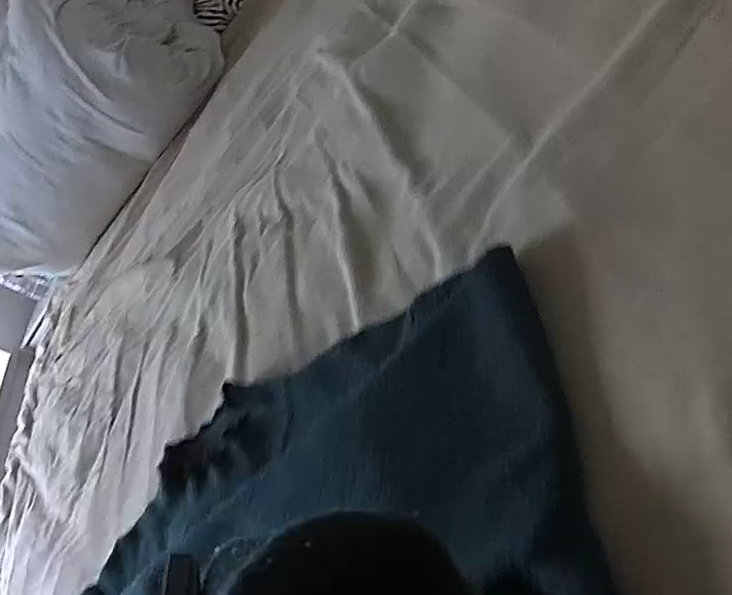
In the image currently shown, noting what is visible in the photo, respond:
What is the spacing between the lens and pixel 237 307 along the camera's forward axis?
517 mm

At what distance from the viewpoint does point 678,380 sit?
0.648 feet

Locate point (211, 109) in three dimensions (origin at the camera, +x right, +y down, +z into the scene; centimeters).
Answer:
(-25.1, -33.7, 99.7)

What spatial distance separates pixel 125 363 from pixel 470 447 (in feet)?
1.891

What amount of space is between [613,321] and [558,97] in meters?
0.156

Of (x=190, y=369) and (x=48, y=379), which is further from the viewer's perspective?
(x=48, y=379)

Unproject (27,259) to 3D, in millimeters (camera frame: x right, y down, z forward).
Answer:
(-712, -105, 1140)

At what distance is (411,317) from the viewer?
31.6cm

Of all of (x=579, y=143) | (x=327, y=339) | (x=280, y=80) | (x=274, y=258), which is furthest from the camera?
(x=280, y=80)

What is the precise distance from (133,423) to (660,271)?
1.757ft

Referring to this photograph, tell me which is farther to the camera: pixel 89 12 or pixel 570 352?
pixel 89 12

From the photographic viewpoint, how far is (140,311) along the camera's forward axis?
0.749 m

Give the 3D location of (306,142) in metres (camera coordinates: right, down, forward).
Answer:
(-0.053, -0.154, 0.582)

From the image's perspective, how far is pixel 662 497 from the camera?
0.590ft

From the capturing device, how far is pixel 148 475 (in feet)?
1.625

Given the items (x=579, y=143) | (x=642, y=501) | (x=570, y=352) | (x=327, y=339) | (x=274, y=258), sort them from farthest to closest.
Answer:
(x=274, y=258) > (x=327, y=339) > (x=579, y=143) > (x=570, y=352) > (x=642, y=501)

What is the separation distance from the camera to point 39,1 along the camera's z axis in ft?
3.194

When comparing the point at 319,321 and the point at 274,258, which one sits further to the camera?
the point at 274,258

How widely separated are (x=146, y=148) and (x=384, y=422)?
0.962 metres

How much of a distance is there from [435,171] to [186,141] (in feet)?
2.416

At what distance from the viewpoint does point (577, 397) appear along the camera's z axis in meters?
0.229

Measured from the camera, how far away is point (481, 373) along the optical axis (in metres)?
0.258

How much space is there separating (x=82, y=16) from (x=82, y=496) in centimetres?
88.4
